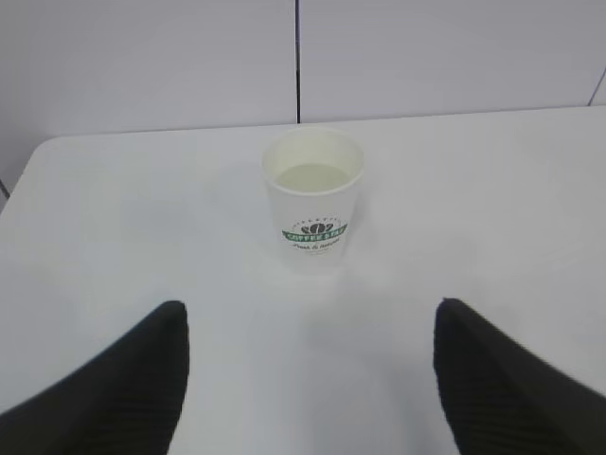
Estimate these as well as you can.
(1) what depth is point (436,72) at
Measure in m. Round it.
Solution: Approximately 0.56 m.
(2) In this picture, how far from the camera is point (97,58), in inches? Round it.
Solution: Approximately 19 in.
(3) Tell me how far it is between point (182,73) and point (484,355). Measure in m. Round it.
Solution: Approximately 0.50 m.
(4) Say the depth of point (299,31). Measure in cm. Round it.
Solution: Approximately 50 cm.
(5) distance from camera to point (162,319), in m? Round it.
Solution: Approximately 0.10 m.
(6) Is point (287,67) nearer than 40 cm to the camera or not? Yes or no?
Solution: No.
